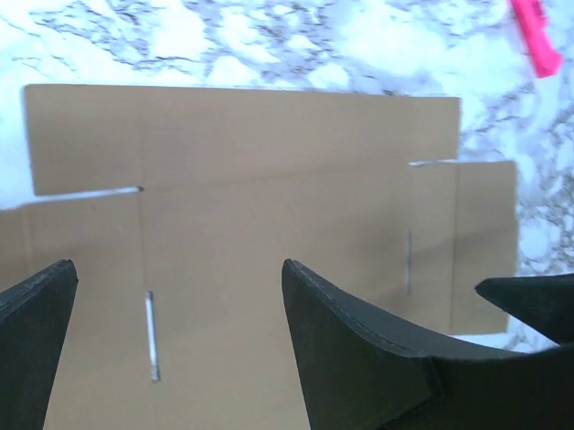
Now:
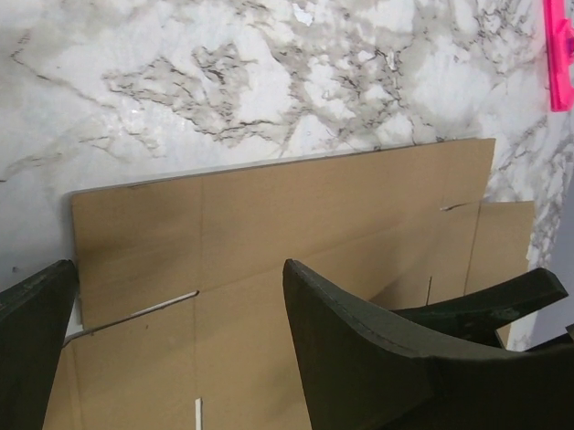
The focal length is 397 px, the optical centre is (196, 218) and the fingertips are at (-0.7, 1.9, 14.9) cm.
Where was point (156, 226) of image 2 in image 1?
[99, 122]
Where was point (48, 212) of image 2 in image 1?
out of view
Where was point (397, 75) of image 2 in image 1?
[323, 28]
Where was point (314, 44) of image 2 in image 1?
out of view
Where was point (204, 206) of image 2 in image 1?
[144, 114]
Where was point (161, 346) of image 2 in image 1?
[109, 231]
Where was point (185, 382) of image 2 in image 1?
[134, 272]
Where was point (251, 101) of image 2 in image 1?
[166, 40]
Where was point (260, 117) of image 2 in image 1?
[177, 54]
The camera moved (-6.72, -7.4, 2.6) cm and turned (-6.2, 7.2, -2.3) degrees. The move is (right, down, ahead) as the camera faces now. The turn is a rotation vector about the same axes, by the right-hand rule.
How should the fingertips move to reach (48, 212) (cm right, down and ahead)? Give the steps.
Same point in image 1: out of view, so can't triangulate
Depth ≈ 14.4 cm
Right of the camera = (x - centre x) * depth / focal length = (48 - 196) * 14.4 / 397 = -5.4 cm
Down from the camera = (y - centre y) * depth / focal length = (212 - 218) * 14.4 / 397 = -0.2 cm
From the fingertips = (right, down, depth) - fingertips = (-5.4, -0.2, 14.4) - (-0.7, 1.9, 14.9) = (-4.7, -2.1, -0.5) cm
Between the fingers? maybe
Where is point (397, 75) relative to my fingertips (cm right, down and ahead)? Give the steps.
Same point in image 1: (323, 28)
Lens distortion: small
Without the rotation = (323, 28) rotated by (6.2, -7.2, 2.3) degrees = (284, -16)
Parallax in x = 284 - 397 = -113 px
Pixels from centre = 284 - 196 = 88 px
Depth = (focal length * move right - pixels from centre * move ahead) / parallax = (397 * (-6.72) - 88 * 2.6) / (-113) = (-2667.84 - 228.8) / (-113) = -2896.64 / (-113) = 25.6 cm
Right of the camera ≈ 13.0 cm
Down from the camera ≈ -9.4 cm
From the fingertips = (right, down, depth) - fingertips = (13.0, -9.4, 25.6) - (-0.7, 1.9, 14.9) = (13.7, -11.3, 10.7) cm
Between the fingers? no
